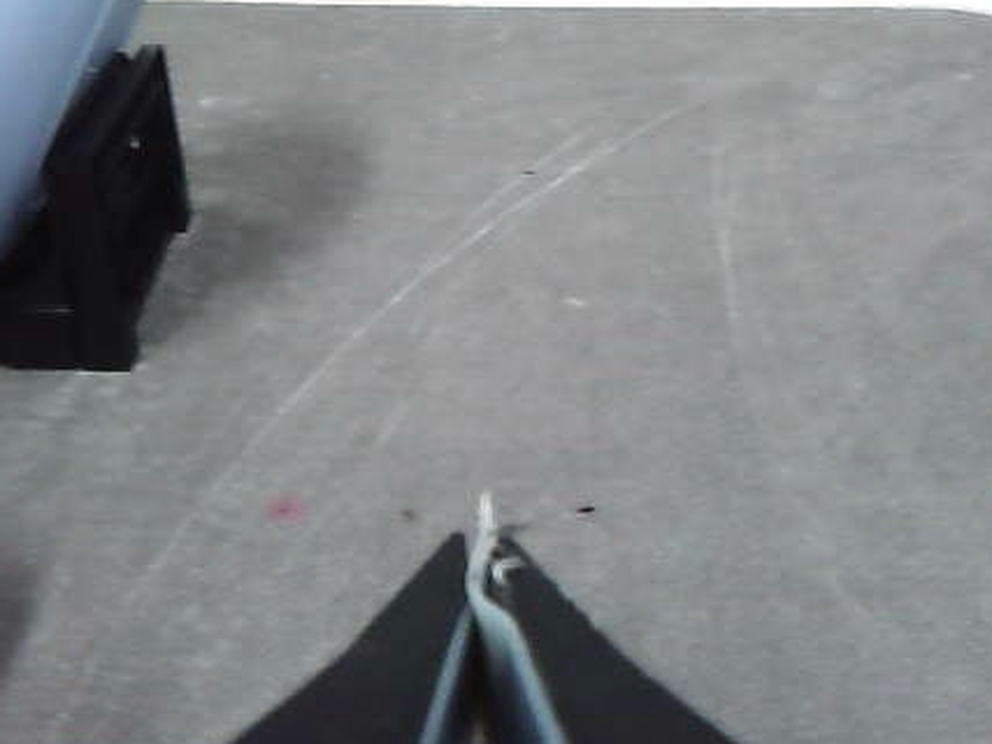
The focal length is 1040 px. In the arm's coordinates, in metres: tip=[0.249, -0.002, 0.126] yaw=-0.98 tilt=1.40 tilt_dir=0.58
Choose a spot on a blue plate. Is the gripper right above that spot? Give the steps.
Blue plate: at (24, 33)
Going straight down, the gripper lands: below the picture
Offset right in the picture: about -0.121 m
Offset up in the picture: about 0.182 m
Picture right, in the arm's axes = (cos(yaw), sin(yaw)) = (cos(-0.98), sin(-0.98)) = (0.557, -0.830)
Picture up, in the arm's axes = (-sin(yaw), cos(yaw)) = (0.830, 0.557)
Move = offset right * picture right + offset up * picture up = -0.121 * (0.557, -0.830) + 0.182 * (0.830, 0.557) = (0.084, 0.202) m
Target = tip + move = (0.249, -0.002) + (0.084, 0.202) = (0.333, 0.200) m
Length of the move = sqrt(0.084^2 + 0.202^2) = 0.219 m
Lined up (within 0.02 m)? 0.219 >= 0.02, so no
